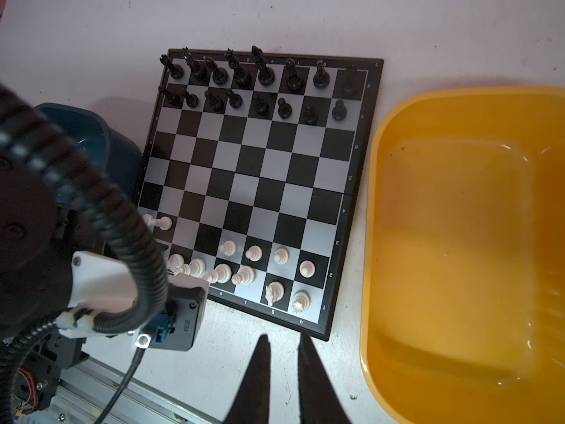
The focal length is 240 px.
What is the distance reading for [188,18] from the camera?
1.125ft

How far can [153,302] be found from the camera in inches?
3.44

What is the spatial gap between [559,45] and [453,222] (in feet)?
0.62

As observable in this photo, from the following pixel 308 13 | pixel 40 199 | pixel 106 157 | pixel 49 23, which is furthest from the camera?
pixel 49 23

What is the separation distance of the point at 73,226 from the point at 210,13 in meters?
0.32

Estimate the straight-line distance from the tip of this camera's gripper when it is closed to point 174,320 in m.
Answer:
0.08

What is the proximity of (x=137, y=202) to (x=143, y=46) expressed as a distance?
23.0 cm

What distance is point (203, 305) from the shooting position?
15.7 centimetres

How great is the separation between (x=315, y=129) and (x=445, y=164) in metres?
0.14

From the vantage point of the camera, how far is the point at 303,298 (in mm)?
242

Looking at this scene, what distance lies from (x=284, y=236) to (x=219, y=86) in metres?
0.20

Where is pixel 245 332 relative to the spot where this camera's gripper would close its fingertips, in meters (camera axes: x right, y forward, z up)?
(-0.041, 0.184, -0.082)

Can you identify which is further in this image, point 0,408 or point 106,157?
point 106,157

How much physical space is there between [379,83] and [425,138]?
0.07 m

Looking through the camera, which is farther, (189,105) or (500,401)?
(189,105)

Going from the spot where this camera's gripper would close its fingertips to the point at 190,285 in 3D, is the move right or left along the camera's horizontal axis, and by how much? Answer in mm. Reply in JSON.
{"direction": "left", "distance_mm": 62}

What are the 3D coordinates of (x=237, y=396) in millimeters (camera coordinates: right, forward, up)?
(-12, 64, -46)

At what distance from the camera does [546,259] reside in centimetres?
20.9

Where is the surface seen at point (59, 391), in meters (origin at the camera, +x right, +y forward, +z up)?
(-0.315, 0.335, -0.237)

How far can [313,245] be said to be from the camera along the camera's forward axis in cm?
25.4

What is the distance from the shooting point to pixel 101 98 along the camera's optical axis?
1.212 ft

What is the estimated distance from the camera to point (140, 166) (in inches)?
12.55

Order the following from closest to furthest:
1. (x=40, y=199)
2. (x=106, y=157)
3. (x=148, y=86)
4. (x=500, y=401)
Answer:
(x=40, y=199)
(x=500, y=401)
(x=106, y=157)
(x=148, y=86)

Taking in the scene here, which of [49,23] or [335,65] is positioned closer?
[335,65]

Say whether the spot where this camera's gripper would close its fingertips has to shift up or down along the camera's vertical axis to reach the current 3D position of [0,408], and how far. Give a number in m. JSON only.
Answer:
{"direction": "down", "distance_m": 0.039}

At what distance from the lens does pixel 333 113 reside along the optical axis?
257 mm

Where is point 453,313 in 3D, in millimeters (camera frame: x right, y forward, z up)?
(164, 230, -91)
